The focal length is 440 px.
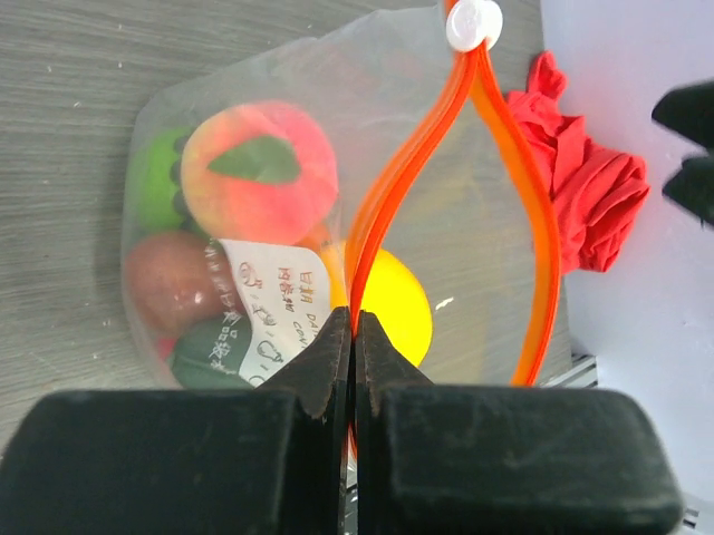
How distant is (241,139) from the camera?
23.4cm

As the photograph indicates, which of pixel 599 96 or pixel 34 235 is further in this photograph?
pixel 599 96

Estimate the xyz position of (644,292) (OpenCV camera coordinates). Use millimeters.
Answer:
(427, 35, 645)

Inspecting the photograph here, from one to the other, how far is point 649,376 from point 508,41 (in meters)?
0.54

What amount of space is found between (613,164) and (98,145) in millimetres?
609

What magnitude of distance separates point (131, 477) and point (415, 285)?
21.4 centimetres

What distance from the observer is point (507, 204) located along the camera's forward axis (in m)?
0.59

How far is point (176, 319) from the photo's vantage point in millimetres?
225

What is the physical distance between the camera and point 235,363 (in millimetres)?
207

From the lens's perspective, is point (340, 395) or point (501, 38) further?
point (501, 38)

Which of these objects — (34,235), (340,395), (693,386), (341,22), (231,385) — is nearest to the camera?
(340,395)

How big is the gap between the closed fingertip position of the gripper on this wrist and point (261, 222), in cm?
9.4

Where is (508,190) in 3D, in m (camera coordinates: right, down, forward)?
(0.202, -0.107, 0.586)

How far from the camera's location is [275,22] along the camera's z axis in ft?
1.25

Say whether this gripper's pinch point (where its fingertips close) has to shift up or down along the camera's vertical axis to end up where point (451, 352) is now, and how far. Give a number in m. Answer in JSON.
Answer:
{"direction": "down", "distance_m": 0.081}

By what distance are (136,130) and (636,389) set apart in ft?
2.48

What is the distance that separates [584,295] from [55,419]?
790 mm

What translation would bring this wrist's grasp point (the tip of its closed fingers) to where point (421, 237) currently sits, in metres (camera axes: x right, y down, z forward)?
(0.075, -0.053, 0.354)

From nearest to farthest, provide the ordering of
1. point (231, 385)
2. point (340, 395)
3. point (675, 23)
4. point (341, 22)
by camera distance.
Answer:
point (340, 395) < point (231, 385) < point (341, 22) < point (675, 23)

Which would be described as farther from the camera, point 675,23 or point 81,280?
point 675,23

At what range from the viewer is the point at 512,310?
59.0 centimetres

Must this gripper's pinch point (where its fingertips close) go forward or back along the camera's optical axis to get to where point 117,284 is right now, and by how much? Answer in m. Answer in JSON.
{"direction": "forward", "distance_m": 0.152}

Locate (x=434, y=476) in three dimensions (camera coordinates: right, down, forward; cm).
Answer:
(0.5, 1.5, 3.1)

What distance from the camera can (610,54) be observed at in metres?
0.63

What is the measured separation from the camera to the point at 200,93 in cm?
33.9

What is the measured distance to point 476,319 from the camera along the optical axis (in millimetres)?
543

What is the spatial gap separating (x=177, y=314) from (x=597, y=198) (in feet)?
1.91
